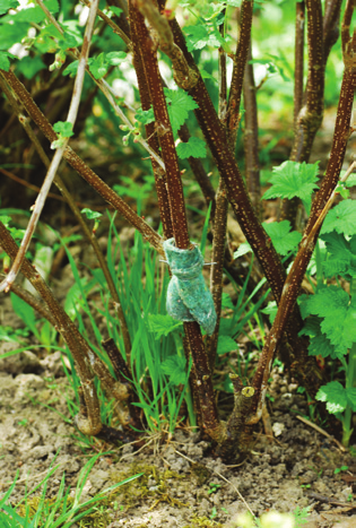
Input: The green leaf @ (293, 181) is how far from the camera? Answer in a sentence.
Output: The camera is 74.9 cm from the green leaf @ (293, 181).
